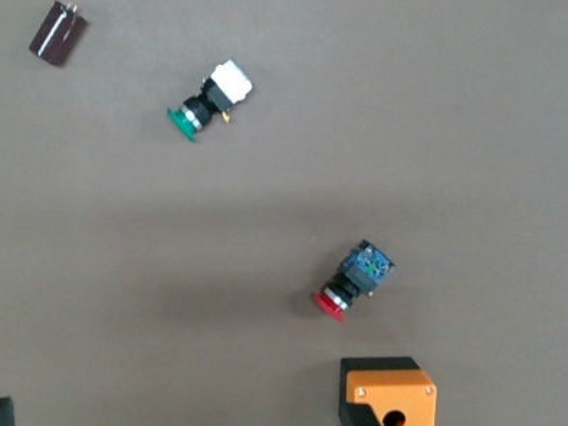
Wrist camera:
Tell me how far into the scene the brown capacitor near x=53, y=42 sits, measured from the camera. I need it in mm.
About 497 mm from the camera.
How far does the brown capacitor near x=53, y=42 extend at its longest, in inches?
Maybe 2.1 in.
